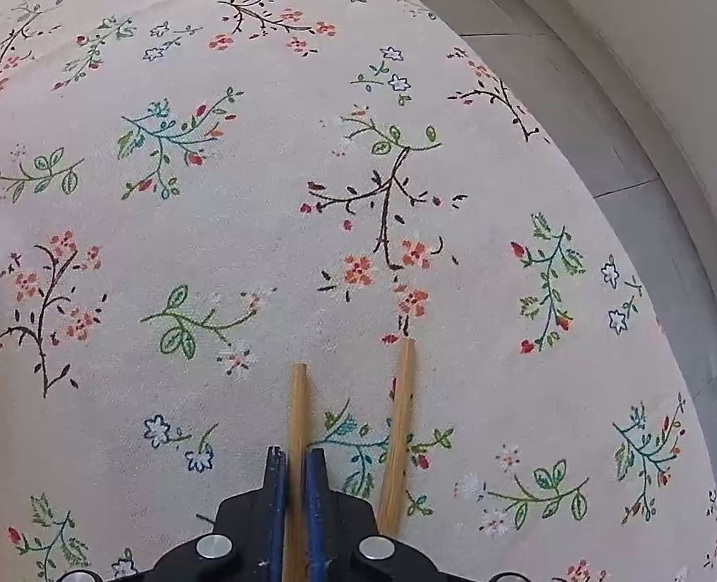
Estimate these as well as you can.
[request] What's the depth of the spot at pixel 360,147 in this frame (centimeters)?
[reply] About 15 cm.
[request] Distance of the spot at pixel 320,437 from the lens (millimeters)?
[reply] Its depth is about 119 mm.
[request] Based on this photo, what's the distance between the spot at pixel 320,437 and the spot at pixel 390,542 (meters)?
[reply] Around 0.05 m.
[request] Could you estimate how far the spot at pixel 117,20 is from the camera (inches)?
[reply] Maybe 6 in.
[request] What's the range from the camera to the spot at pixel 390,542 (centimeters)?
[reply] About 8 cm.
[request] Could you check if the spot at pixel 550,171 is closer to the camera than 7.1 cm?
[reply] Nope.
